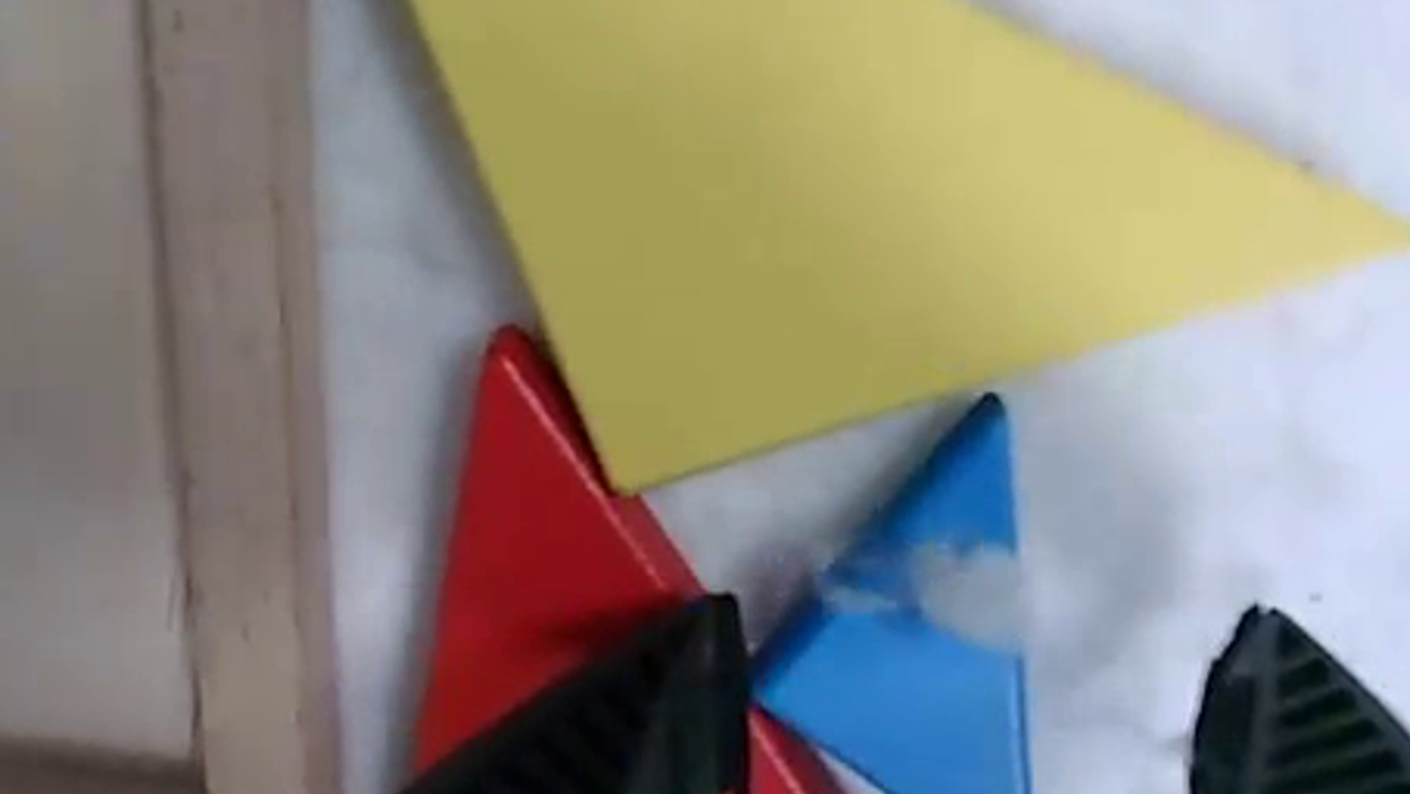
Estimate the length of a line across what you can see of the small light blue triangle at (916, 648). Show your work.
True span ≈ 2.4 cm
Edge pixels: (755, 657), (1023, 643)
Span in pixels = sqrt((1023 - 755)^2 + (657 - 643)^2) = 268 px
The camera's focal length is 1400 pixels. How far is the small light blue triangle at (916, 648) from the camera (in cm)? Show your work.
Depth = focal length * true span / span in pixels = 1400 * 2.4 / 268 = 12.5 cm
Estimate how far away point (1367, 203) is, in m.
0.112
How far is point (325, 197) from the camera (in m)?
0.123
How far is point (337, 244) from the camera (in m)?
0.124
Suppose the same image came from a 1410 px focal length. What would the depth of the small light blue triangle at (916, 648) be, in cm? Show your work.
Depth = focal length * true span / span in pixels = 1410 * 2.4 / 268 = 12.6 cm
